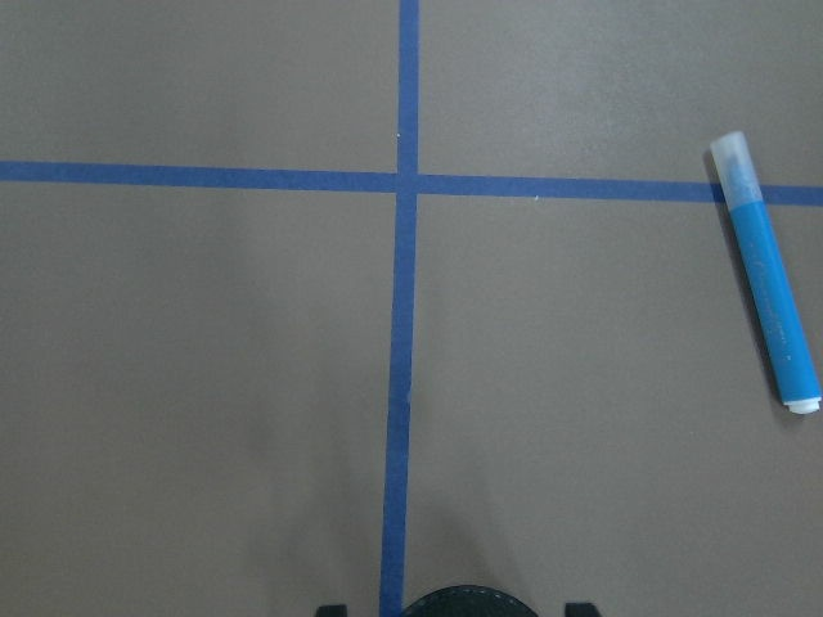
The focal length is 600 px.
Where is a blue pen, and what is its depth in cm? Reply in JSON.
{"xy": [792, 365], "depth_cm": 26.4}
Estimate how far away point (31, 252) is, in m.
0.282
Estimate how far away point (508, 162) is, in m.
0.293
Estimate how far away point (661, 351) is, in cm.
27.6
